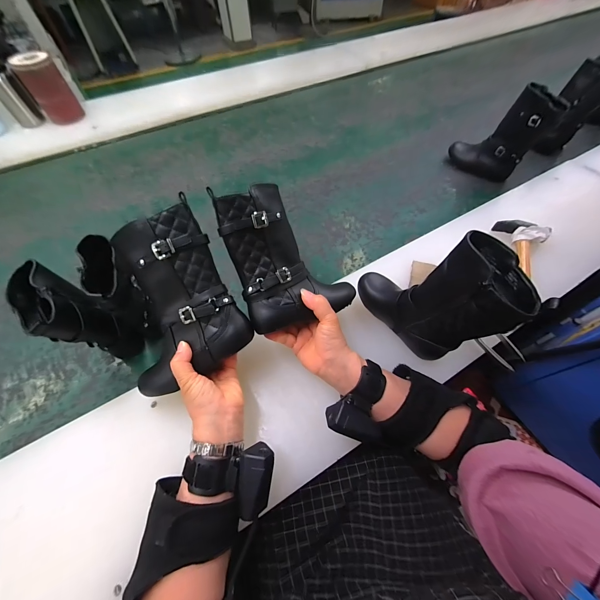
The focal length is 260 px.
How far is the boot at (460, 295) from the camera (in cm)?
36.3
